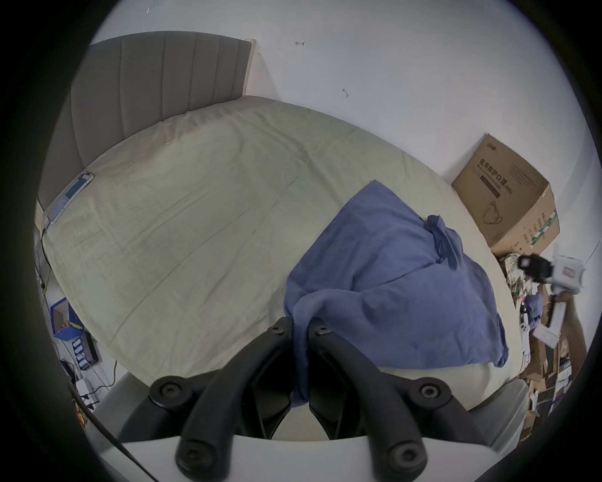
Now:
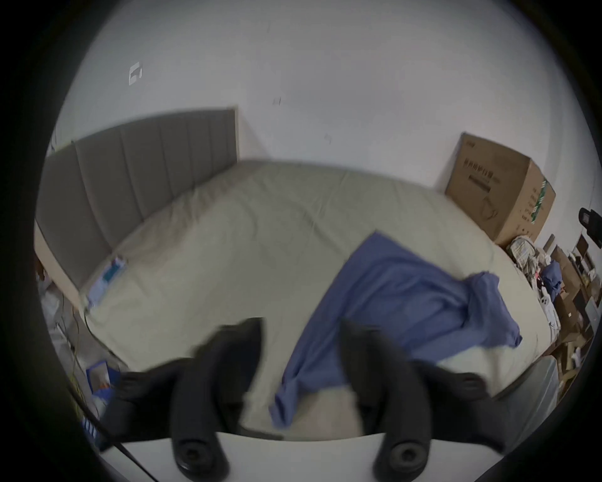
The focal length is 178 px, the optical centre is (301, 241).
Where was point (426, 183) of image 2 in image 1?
[435, 169]
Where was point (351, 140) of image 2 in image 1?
[369, 99]
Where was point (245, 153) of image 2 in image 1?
[252, 90]
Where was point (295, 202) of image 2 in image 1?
[293, 137]
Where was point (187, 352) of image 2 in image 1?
[119, 275]
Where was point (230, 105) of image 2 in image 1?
[248, 39]
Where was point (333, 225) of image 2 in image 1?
[331, 166]
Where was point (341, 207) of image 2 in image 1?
[343, 154]
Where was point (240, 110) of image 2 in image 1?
[257, 46]
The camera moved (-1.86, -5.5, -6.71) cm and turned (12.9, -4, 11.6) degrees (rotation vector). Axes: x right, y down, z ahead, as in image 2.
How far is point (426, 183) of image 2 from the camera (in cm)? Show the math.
Same point in image 1: (435, 169)
Lens distortion: too large to triangulate
Depth ≈ 101.7 cm
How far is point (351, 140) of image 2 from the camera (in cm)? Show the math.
Same point in image 1: (369, 99)
Lens distortion: too large to triangulate
Depth ≈ 95.1 cm
